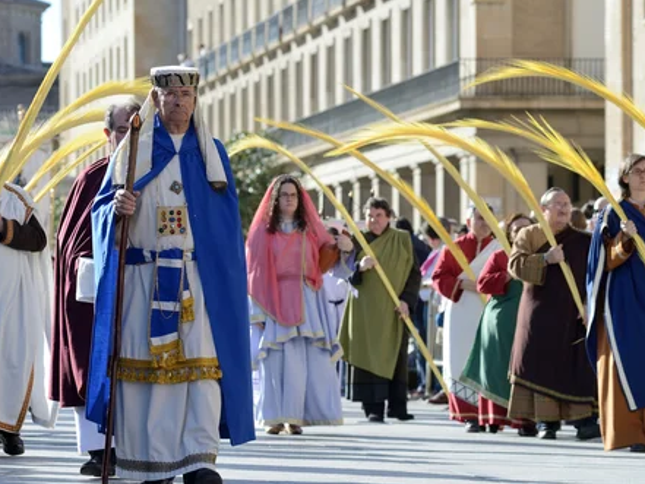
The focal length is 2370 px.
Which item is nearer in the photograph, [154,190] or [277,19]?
[154,190]

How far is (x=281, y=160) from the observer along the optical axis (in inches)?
2476

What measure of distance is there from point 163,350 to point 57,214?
63808 millimetres

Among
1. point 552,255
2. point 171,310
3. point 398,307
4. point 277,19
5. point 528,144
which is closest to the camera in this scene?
point 171,310

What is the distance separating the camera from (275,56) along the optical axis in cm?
7121

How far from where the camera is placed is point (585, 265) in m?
17.6

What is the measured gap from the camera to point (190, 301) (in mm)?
11575

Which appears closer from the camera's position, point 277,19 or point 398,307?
point 398,307

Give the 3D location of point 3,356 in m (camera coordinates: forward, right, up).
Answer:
(14.94, -2.00, -0.72)

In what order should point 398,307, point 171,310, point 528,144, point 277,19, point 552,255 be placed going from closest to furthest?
point 171,310 < point 552,255 < point 398,307 < point 528,144 < point 277,19

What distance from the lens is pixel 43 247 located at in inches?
595

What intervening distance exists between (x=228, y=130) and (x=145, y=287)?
223ft

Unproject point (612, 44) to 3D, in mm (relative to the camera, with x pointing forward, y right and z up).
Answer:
(34627, 4227, 2882)

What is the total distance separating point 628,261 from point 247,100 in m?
60.0

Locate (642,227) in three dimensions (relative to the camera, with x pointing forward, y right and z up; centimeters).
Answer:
(1608, 217, 10)

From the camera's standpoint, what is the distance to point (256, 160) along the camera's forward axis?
53.0m

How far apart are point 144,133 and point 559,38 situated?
38.5 m

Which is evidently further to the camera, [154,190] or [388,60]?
[388,60]

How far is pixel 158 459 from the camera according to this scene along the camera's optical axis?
1143 centimetres

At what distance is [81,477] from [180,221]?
1.85m

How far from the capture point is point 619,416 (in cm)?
1585

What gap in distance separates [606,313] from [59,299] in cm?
442

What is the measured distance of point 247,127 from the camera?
74649 millimetres
